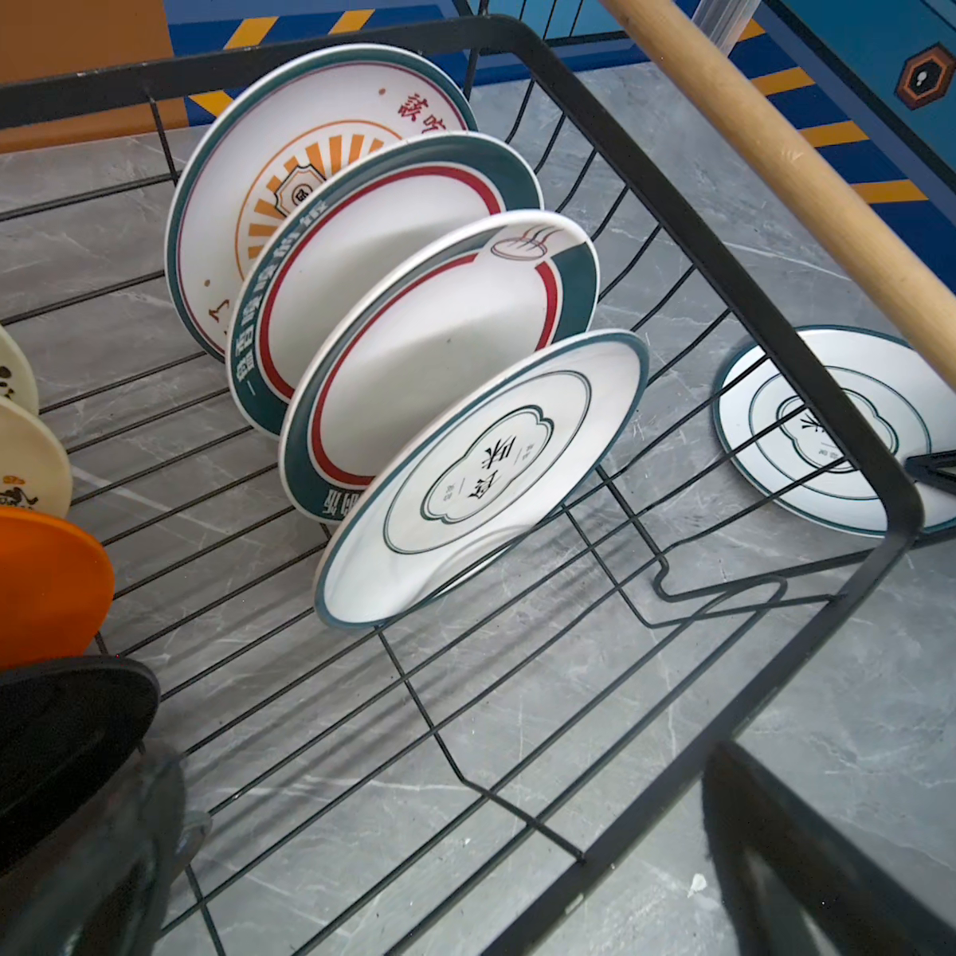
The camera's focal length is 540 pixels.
Prompt: Should someone behind the camera, looking the same way, grab the dish rack at (659, 555) with their left or right hand if they want to reach across their body?
Response: Left

Prompt: Suppose you stand behind the camera facing the same way. Which shoulder, right or left, is the dish rack at (659, 555) farther from?
Response: Left

